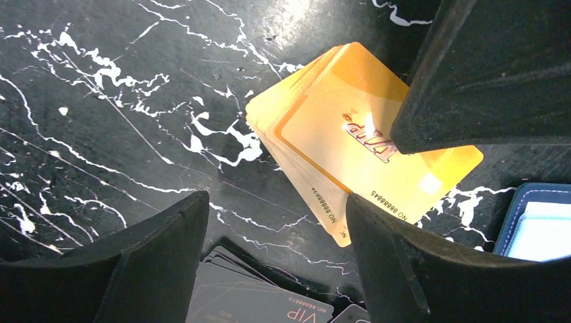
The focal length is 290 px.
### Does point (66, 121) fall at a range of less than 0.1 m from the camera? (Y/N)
N

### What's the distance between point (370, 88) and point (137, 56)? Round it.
0.12 m

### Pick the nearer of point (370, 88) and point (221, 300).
point (370, 88)

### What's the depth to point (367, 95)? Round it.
0.13 m

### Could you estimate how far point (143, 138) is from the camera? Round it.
0.16 m

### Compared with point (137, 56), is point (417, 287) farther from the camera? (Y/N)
N

